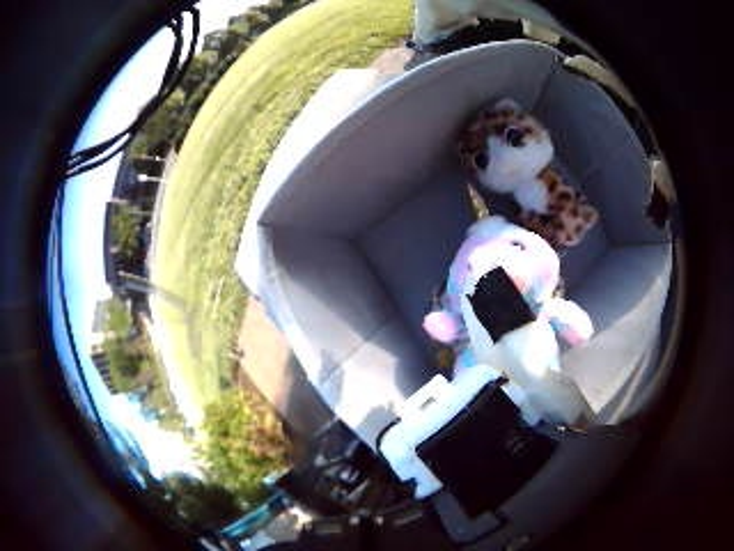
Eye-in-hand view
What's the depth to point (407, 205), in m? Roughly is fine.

~0.21 meters.

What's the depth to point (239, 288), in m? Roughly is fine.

~1.32 meters.

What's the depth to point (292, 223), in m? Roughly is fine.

~0.13 meters.

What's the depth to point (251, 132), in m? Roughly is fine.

~1.25 meters.

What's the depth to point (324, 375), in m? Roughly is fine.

~0.10 meters.

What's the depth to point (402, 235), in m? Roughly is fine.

~0.21 meters.

